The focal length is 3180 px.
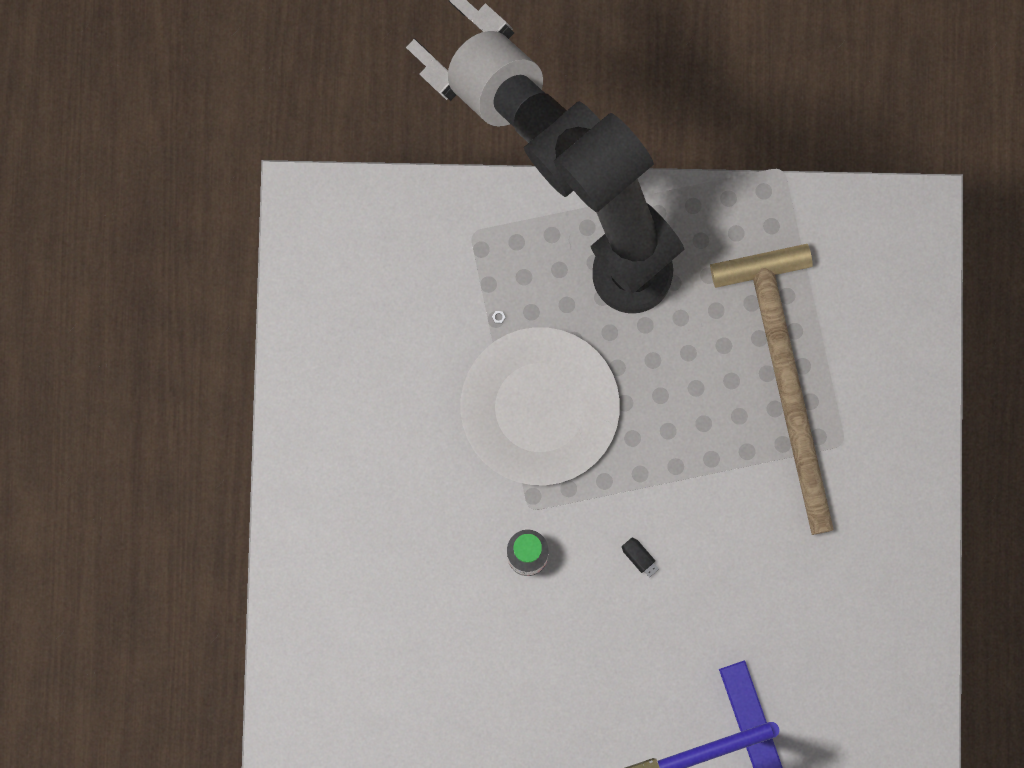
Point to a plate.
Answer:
[540,406]

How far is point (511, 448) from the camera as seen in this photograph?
3.502 m

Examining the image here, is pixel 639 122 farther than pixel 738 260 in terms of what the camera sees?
Yes

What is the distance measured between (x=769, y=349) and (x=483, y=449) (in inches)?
13.15

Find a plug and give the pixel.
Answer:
[639, 557]

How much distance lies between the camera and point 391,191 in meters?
3.548

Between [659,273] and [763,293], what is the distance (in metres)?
0.117

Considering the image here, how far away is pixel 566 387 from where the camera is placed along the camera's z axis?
351.3 cm

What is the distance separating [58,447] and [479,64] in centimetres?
121.6

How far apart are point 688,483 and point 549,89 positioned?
100.8 centimetres

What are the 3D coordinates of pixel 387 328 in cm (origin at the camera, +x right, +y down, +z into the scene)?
(-13.8, -6.2, 352.8)

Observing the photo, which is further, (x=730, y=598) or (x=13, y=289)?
(x=13, y=289)

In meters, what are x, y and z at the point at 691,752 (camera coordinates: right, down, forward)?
(0.183, 0.375, 3.238)

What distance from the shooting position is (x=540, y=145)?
323.4 cm

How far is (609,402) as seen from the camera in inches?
137.80

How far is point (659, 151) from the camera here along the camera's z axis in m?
4.348

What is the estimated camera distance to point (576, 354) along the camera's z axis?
3.509 meters

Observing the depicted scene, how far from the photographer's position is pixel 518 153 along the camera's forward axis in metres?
4.348
